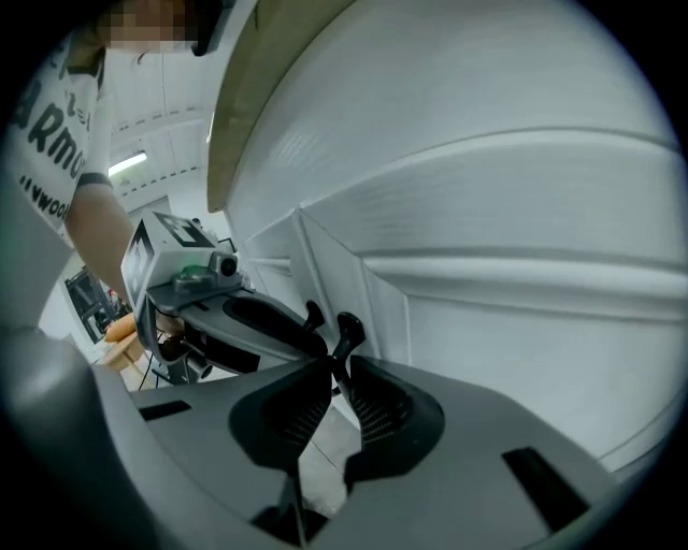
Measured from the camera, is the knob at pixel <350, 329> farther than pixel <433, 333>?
Yep
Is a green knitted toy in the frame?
Nope
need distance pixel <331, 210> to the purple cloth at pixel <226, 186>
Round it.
I don't see the purple cloth anywhere in the frame.
